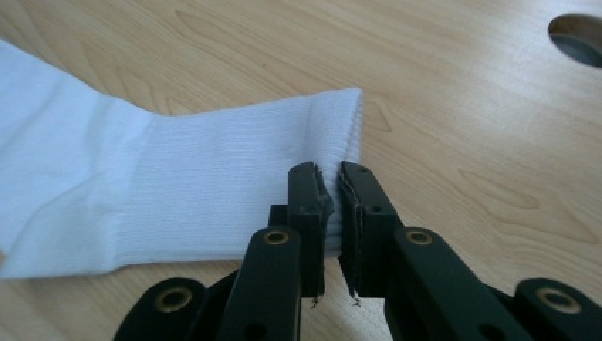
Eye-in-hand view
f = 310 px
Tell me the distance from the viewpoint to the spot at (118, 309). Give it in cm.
about 12.0 cm
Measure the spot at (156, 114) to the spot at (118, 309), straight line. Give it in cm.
about 9.1 cm
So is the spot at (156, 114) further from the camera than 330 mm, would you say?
no
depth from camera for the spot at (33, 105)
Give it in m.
about 0.156 m
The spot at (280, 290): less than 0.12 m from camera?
yes
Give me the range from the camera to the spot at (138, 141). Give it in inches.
about 5.9 in
